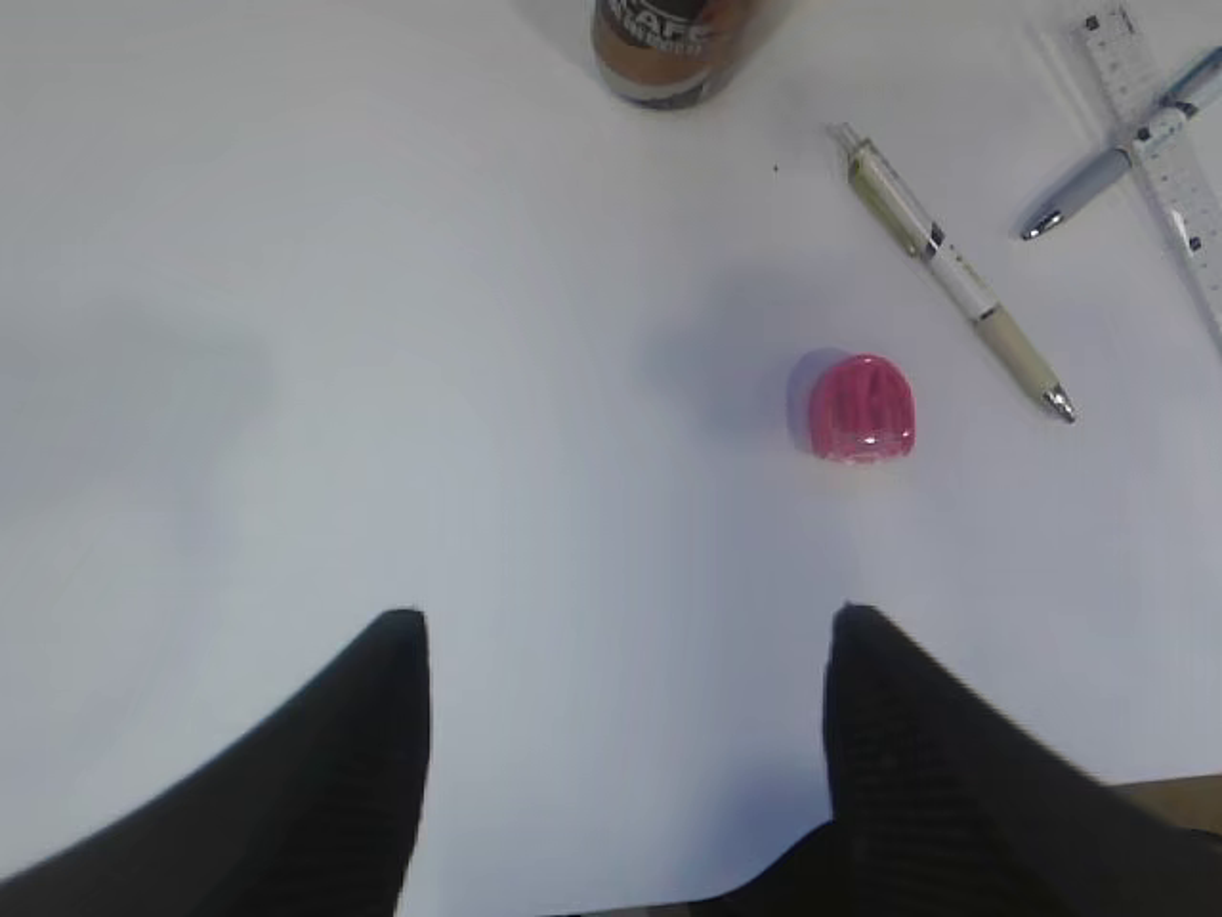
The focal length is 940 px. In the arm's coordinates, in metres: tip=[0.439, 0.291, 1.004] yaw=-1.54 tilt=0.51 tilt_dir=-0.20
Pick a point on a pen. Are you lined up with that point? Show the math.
Pen: pixel (875, 182)
Going straight down, the gripper lands at: (541, 590)
Error right in the picture ~ 0.129 m
Error up in the picture ~ 0.160 m
Picture right, in the arm's axes = (cos(yaw), sin(yaw)) = (cos(-1.54), sin(-1.54)) = (0.031, -1.000)
Picture up, in the arm's axes = (-sin(yaw), cos(yaw)) = (1.000, 0.031)
Move = error right * picture right + error up * picture up = 0.129 * (0.031, -1.000) + 0.160 * (1.000, 0.031) = (0.164, -0.124) m
New position = tip + move = (0.439, 0.291) + (0.164, -0.124) = (0.603, 0.167) m
Length of the move = sqrt(0.164**2 + (-0.124)**2) = 0.206 m
Lined up (within 0.02 m)? 0.206 >= 0.02, so no
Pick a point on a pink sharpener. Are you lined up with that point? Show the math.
Pink sharpener: pixel (863, 411)
Going straight down, the gripper lands at: (541, 590)
Error right in the picture ~ 0.119 m
Error up in the picture ~ 0.067 m
Picture right, in the arm's axes = (cos(yaw), sin(yaw)) = (cos(-1.54), sin(-1.54)) = (0.031, -1.000)
Picture up, in the arm's axes = (-sin(yaw), cos(yaw)) = (1.000, 0.031)
Move = error right * picture right + error up * picture up = 0.119 * (0.031, -1.000) + 0.067 * (1.000, 0.031) = (0.071, -0.117) m
New position = tip + move = (0.439, 0.291) + (0.071, -0.117) = (0.510, 0.174) m
Length of the move = sqrt(0.071**2 + (-0.117)**2) = 0.137 m
Lined up (within 0.02 m)? 0.137 >= 0.02, so no
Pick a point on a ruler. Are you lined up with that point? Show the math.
Ruler: pixel (1177, 190)
Going straight down, the gripper lands at: (541, 590)
Error right in the picture ~ 0.259 m
Error up in the picture ~ 0.164 m
Picture right, in the arm's axes = (cos(yaw), sin(yaw)) = (cos(-1.54), sin(-1.54)) = (0.031, -1.000)
Picture up, in the arm's axes = (-sin(yaw), cos(yaw)) = (1.000, 0.031)
Move = error right * picture right + error up * picture up = 0.259 * (0.031, -1.000) + 0.164 * (1.000, 0.031) = (0.172, -0.254) m
New position = tip + move = (0.439, 0.291) + (0.172, -0.254) = (0.611, 0.037) m
Length of the move = sqrt(0.172**2 + (-0.254)**2) = 0.307 m
Lined up (within 0.02 m)? 0.307 >= 0.02, so no
